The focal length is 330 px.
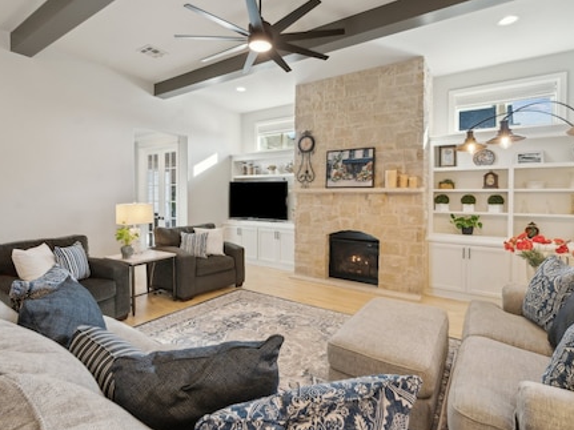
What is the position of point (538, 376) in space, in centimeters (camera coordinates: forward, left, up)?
(152, -113, -73)

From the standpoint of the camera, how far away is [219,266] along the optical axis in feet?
13.5

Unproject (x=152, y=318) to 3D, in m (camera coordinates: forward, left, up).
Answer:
(3.27, 1.35, -1.04)

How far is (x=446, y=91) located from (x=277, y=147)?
3038 mm

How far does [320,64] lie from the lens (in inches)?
164

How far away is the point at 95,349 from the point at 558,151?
4.86 metres

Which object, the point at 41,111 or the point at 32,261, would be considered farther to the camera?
the point at 41,111

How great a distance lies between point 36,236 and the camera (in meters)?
3.78

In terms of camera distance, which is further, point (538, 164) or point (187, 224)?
point (187, 224)

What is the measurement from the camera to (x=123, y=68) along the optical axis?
4373mm

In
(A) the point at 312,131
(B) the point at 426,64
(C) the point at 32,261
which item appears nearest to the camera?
(C) the point at 32,261

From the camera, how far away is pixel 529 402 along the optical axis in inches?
44.5

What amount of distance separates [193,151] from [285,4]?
3.25 meters

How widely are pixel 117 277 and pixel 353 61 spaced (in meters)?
3.67

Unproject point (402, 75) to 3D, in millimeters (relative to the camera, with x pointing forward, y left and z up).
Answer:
(4068, -1429, 1741)

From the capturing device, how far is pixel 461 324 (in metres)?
3.26

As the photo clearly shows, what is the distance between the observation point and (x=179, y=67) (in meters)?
4.30

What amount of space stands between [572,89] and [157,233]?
5250 mm

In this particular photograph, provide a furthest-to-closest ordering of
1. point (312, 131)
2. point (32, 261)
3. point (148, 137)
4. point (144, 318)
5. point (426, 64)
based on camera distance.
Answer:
point (148, 137), point (312, 131), point (426, 64), point (144, 318), point (32, 261)

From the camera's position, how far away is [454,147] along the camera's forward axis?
14.1 feet

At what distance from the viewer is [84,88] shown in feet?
13.5

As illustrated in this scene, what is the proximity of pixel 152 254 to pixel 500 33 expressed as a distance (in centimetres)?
439

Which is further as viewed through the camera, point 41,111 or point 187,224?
point 187,224
